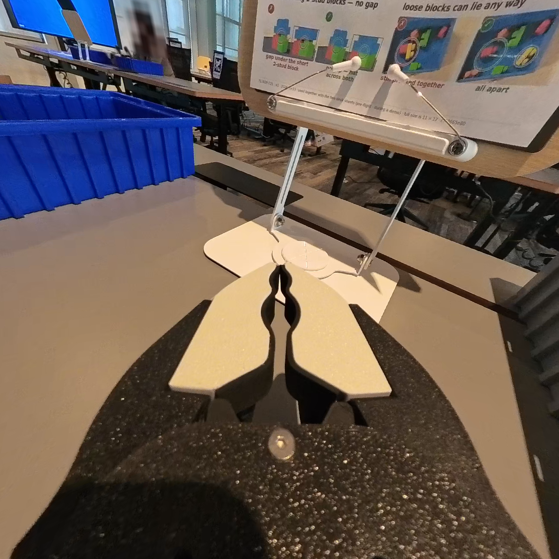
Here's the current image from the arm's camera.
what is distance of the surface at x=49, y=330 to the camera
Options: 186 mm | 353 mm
186 mm
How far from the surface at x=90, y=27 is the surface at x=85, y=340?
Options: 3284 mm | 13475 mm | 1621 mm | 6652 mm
6652 mm
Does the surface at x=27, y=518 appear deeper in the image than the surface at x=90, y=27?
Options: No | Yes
No
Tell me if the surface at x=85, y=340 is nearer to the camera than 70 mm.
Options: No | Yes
No
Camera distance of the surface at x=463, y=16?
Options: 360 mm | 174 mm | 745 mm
174 mm
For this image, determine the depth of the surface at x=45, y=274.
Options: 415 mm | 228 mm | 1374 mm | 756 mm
228 mm
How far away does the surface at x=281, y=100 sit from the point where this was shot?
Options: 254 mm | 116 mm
254 mm
